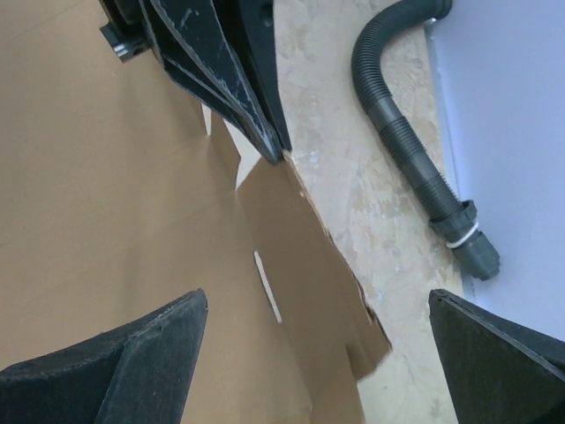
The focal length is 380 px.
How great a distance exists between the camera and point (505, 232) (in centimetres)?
51.6

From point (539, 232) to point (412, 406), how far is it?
27.8cm

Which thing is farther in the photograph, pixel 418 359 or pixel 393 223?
pixel 393 223

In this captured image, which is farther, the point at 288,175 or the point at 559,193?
the point at 559,193

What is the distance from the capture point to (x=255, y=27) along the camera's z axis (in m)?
0.170

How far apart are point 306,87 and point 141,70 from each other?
0.741ft

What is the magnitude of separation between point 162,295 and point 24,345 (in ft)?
0.419

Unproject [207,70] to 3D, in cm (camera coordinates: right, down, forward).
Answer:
(-3.2, -6.2, 17.2)

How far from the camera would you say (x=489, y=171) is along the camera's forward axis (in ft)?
1.813

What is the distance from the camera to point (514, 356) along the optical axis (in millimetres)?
77

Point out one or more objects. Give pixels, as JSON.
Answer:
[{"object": "cardboard", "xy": [117, 221]}]

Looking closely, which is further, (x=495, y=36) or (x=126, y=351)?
(x=495, y=36)

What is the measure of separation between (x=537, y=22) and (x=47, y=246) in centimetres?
66.6

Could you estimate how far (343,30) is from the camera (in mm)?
622

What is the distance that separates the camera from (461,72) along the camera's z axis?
2.074ft

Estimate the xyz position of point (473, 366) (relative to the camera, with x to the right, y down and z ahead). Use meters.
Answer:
(0.052, 0.042, 0.099)

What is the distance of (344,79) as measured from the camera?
0.590 metres

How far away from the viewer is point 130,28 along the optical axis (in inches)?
7.83
